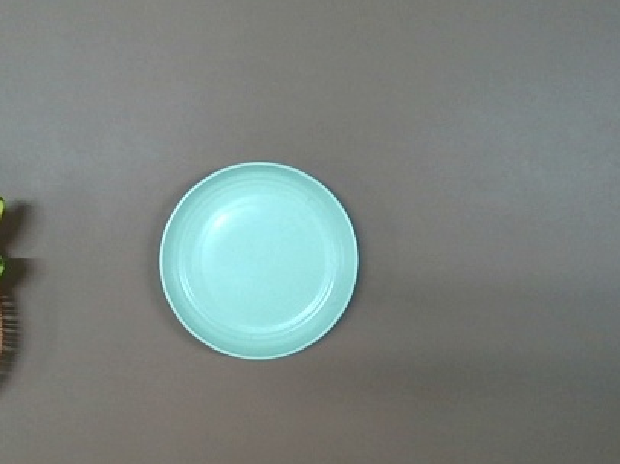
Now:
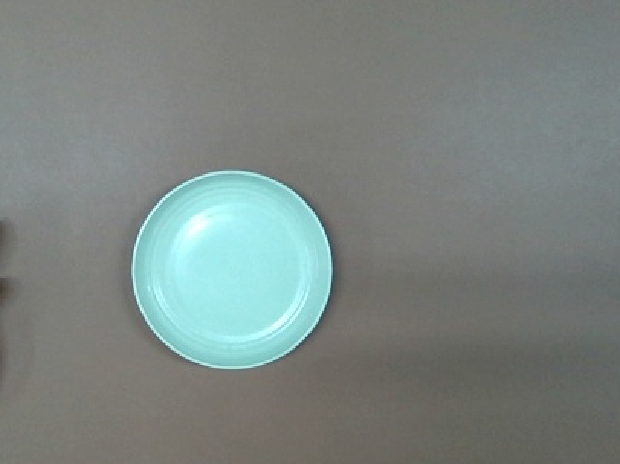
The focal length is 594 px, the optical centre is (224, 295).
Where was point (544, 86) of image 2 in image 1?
[575, 93]
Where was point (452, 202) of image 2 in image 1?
[479, 203]
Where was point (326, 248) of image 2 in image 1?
[352, 243]
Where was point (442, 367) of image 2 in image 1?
[460, 366]
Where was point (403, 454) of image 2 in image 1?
[417, 450]
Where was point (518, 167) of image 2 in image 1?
[545, 172]
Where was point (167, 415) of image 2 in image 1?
[185, 402]
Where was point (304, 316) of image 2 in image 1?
[327, 310]
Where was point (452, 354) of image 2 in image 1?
[471, 354]
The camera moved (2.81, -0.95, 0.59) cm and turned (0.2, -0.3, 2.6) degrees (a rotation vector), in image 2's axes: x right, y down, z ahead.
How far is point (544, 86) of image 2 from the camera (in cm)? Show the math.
In image 1: (575, 93)
Lens distortion: small
Without the rotation = (575, 93) rotated by (-0.2, 0.3, -2.6) degrees = (569, 79)
Shift in x = 569 - 544 = 25 px
Pixels from centre = 569 - 224 = 345 px
Depth = (focal length * move right - pixels from centre * move ahead) / shift = (594 * 2.81 - 345 * 0.59) / 25 = (1669.14 - 203.55) / 25 = 1465.59 / 25 = 58.6 cm
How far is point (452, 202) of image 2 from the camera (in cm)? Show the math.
In image 1: (479, 203)
Lens distortion: small
Without the rotation = (479, 203) rotated by (-0.2, 0.3, -2.6) degrees = (478, 193)
Shift in x = 478 - 452 = 26 px
Pixels from centre = 478 - 224 = 254 px
Depth = (focal length * move right - pixels from centre * move ahead) / shift = (594 * 2.81 - 254 * 0.59) / 26 = (1669.14 - 149.86) / 26 = 1519.28 / 26 = 58.4 cm
